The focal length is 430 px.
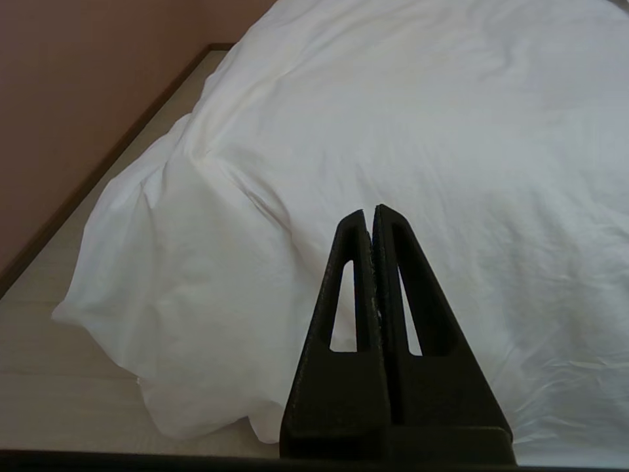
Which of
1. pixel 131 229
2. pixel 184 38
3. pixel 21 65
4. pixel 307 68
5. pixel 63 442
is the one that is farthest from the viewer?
pixel 184 38

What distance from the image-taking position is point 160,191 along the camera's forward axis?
0.433 meters

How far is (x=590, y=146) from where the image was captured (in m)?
0.414

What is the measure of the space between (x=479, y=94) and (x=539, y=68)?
0.425 ft

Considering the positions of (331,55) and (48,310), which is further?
(48,310)

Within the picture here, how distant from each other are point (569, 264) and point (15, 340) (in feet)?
3.762

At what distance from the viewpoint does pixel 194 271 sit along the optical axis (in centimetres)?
44.7

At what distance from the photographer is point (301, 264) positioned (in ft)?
1.436

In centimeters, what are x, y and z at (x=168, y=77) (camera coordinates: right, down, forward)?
(-69.0, -75.8, 205.7)

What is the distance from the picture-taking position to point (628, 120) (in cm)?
43.5

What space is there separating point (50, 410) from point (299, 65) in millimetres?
844

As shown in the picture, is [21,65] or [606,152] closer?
[606,152]

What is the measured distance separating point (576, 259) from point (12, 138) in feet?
4.462

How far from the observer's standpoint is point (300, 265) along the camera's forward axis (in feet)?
1.438

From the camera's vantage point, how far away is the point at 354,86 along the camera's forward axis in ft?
1.673

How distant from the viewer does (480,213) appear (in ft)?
1.340

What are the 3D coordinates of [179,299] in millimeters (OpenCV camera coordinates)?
(-144, 68, 460)
